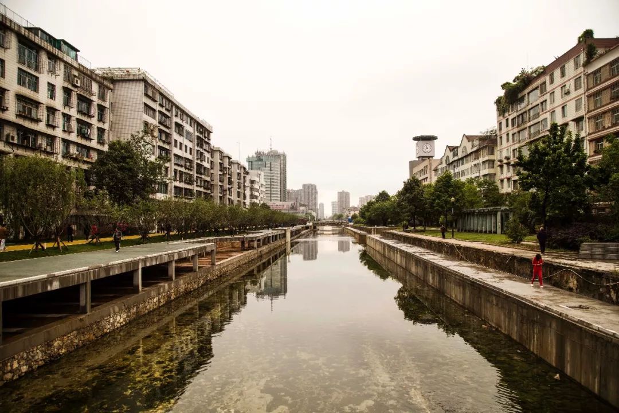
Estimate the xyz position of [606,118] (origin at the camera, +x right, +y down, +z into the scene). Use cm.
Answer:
(3466, -1026, 4397)

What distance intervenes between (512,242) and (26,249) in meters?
37.5

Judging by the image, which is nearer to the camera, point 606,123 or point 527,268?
point 527,268

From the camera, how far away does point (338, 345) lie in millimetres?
15977

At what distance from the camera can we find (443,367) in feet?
44.0

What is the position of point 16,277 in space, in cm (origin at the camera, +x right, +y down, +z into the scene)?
(-1060, 256, 1366)

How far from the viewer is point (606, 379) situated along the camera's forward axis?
9469 millimetres

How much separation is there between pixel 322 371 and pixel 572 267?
35.5 ft

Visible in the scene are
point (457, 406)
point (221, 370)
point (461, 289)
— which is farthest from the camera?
point (461, 289)

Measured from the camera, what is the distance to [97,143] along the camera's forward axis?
55.2 metres

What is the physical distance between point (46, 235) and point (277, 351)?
31998 mm

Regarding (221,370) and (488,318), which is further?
(488,318)

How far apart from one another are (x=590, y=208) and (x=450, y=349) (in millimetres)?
19434

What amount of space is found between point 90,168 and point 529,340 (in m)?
52.9

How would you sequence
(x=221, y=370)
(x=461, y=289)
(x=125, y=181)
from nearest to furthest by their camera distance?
(x=221, y=370)
(x=461, y=289)
(x=125, y=181)

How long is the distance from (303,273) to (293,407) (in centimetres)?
2955

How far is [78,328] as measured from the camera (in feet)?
47.4

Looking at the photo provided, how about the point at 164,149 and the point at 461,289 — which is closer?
the point at 461,289

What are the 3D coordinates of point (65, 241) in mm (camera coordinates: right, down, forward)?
(-24779, 3515, 38219)

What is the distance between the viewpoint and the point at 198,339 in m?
16.9

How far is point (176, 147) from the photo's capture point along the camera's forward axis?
74.2m

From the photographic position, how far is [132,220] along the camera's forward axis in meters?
38.7

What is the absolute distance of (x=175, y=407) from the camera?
1062 centimetres
